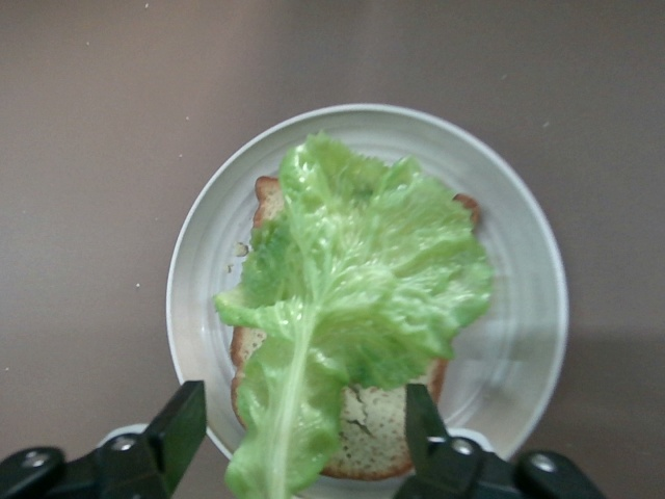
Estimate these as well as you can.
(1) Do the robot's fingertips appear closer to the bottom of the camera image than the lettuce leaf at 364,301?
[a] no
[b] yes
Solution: b
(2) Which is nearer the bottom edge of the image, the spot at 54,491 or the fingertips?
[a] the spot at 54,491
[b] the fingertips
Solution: a
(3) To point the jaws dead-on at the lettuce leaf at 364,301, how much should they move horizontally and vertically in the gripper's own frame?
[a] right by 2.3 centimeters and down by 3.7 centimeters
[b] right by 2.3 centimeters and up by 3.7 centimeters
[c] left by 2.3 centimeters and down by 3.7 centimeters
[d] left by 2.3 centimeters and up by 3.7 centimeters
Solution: b
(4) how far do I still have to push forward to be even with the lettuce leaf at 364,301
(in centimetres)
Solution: 1.4 centimeters
